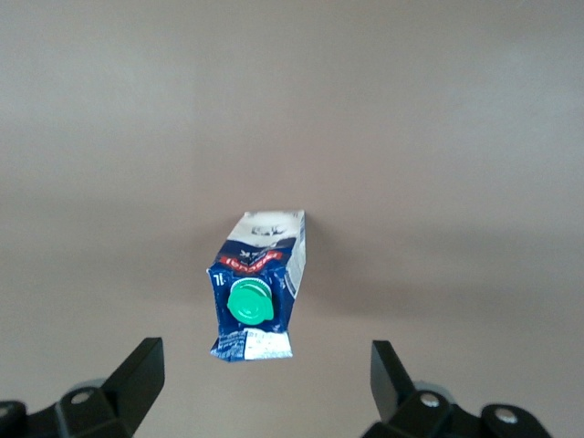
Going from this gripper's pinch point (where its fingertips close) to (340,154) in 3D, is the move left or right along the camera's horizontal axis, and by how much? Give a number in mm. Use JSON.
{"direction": "right", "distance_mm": 65}

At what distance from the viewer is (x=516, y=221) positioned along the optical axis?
0.41 meters

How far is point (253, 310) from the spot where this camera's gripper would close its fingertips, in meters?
0.06

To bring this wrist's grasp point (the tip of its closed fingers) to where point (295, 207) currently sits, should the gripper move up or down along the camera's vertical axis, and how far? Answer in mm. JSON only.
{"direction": "up", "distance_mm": 75}

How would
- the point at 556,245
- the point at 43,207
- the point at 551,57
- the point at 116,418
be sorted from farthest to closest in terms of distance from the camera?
the point at 43,207 > the point at 556,245 > the point at 551,57 > the point at 116,418

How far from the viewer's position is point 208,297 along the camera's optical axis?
46.2 centimetres

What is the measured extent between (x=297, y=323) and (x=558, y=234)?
1.101 feet

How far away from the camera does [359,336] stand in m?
0.46

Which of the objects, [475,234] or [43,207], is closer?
[475,234]

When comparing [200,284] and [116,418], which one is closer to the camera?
[116,418]

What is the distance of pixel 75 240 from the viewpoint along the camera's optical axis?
0.46 metres

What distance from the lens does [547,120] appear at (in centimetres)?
38.8

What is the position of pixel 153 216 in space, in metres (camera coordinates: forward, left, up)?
(0.444, 0.177, 0.005)

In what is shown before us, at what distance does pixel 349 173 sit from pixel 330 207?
0.05m

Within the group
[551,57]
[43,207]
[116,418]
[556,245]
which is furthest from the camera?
[43,207]

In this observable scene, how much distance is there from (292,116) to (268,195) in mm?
97

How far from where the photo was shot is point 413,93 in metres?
0.39

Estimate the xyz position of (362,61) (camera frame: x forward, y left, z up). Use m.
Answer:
(0.389, -0.076, 0.176)

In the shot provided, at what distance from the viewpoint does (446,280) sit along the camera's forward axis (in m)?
0.44

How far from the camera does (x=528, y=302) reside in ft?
1.43

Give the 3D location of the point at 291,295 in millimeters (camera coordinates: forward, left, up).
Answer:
(256, 2, -54)

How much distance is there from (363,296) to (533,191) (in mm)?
234

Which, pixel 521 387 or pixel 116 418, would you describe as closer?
pixel 116 418

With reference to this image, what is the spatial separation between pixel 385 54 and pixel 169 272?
1.214 feet

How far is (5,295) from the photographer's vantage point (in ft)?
1.58

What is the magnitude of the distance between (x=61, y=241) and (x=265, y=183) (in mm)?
282

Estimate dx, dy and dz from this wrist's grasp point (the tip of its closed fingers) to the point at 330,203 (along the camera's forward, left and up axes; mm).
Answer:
(262, -55, 80)
